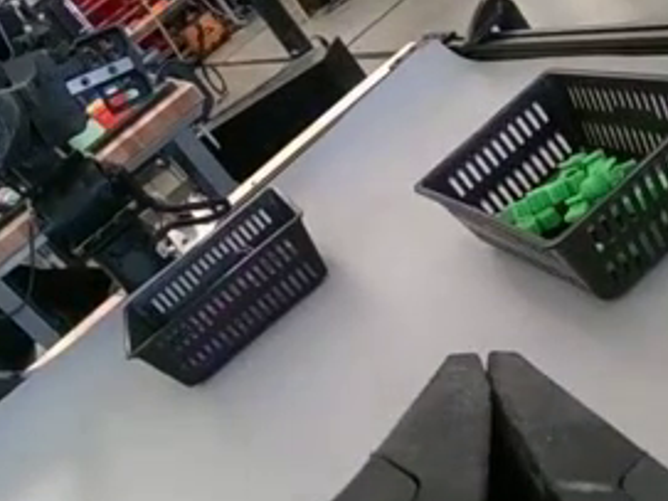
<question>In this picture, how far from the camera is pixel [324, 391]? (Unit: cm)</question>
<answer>Around 45.8 centimetres</answer>
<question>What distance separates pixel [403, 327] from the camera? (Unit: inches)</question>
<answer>Around 18.0 inches</answer>
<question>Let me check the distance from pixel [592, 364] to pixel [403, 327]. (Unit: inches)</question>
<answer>Around 5.6 inches</answer>
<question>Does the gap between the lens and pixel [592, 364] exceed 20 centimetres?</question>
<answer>Yes</answer>
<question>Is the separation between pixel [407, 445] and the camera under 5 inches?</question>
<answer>Yes</answer>
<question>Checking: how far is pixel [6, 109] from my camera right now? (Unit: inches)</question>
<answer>Around 20.6 inches</answer>
